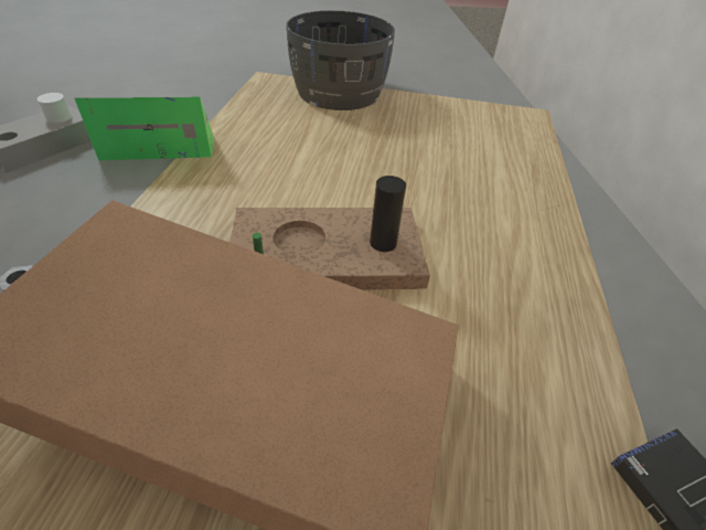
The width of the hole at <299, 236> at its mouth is 4 centimeters.
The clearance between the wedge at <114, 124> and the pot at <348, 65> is 12 centimeters.
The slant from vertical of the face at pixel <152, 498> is 90°.
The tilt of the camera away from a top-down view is 46°.
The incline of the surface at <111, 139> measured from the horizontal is 90°.
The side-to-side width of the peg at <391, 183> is 2 centimeters.
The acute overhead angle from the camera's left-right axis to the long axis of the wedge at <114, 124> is 9°.
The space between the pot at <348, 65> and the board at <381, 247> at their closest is 18 centimeters.
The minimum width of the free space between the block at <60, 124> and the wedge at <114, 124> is 1 centimeter.
